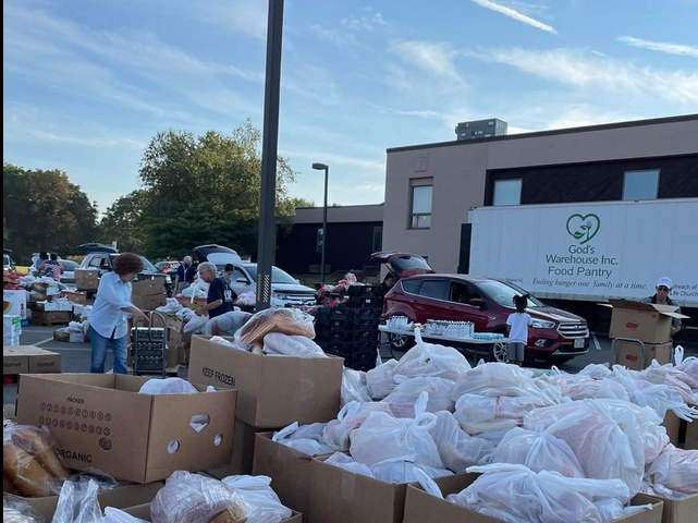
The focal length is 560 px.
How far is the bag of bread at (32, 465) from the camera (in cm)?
225.6
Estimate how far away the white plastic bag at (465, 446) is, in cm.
255.3
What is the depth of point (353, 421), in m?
2.752
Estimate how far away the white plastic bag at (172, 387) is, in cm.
273.6
